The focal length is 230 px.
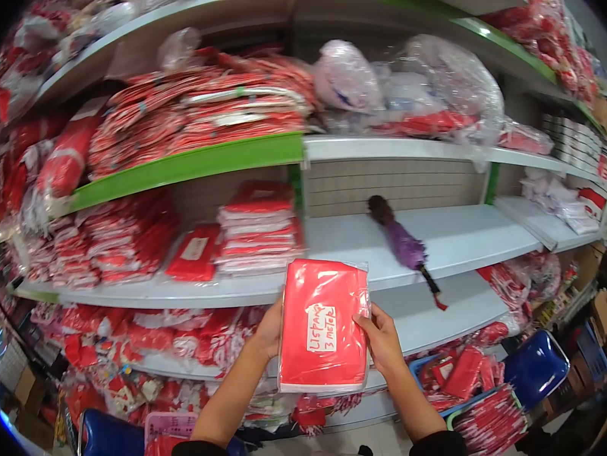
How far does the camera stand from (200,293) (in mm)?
494

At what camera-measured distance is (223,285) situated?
52.1 centimetres

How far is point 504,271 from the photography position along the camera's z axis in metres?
0.84

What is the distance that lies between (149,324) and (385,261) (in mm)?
813

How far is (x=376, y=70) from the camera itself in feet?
1.15

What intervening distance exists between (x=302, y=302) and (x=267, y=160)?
9.31 inches

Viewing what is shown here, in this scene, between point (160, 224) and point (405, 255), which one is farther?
point (160, 224)

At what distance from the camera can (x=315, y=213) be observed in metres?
0.81

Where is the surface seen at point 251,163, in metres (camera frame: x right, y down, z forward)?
(-0.083, -0.101, 0.352)

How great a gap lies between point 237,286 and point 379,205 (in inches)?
19.88

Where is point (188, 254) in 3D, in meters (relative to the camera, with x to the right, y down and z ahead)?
(-0.313, 0.071, 0.580)

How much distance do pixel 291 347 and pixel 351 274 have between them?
16.5 centimetres

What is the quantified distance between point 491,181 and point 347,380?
104.4cm

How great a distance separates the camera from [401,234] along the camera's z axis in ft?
1.91

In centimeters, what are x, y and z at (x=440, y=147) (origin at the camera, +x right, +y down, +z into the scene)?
(24.8, -14.7, 35.5)

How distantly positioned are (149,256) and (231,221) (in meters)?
0.30

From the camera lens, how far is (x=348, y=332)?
35.9cm

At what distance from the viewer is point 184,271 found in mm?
539

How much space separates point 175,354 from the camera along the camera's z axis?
0.64 m
